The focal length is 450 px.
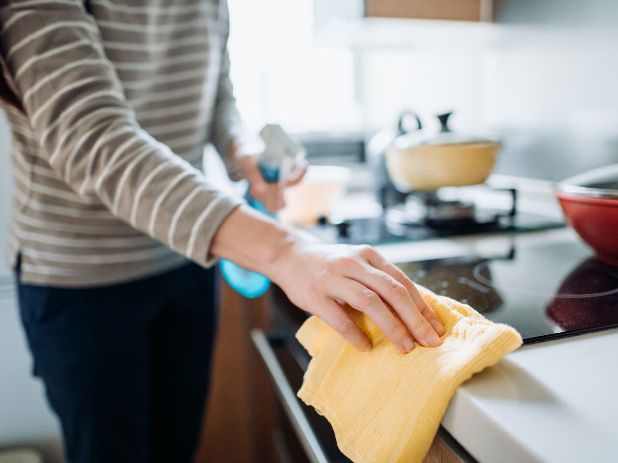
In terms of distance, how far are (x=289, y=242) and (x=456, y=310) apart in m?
0.16

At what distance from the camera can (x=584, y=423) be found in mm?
270

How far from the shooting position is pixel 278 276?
1.34ft

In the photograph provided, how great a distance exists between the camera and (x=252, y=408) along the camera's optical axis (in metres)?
1.21

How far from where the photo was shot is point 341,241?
79 centimetres

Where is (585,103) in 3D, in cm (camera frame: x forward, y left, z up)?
(89, -55, 26)

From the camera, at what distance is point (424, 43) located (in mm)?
1279

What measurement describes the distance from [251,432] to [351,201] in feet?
2.31

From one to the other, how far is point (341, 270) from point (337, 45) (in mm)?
1040

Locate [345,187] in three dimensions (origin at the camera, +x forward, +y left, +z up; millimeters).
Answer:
(1439, -117, 140)

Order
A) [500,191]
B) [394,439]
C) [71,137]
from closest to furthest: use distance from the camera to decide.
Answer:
[394,439]
[71,137]
[500,191]

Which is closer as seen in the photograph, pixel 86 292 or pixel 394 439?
pixel 394 439

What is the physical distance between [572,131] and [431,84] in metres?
0.59

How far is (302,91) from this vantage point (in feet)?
5.05

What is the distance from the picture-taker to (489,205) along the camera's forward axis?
114 cm

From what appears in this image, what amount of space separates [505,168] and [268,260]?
0.97 metres

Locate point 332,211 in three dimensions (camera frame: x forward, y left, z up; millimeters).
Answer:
(1062, -55, 48)

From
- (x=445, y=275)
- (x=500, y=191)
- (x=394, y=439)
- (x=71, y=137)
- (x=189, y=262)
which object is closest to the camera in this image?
(x=394, y=439)

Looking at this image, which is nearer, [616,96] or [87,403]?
[87,403]

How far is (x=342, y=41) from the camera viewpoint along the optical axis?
1216mm

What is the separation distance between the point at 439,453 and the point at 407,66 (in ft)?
4.59

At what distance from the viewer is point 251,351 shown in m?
1.17

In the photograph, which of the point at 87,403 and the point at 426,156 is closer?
the point at 87,403
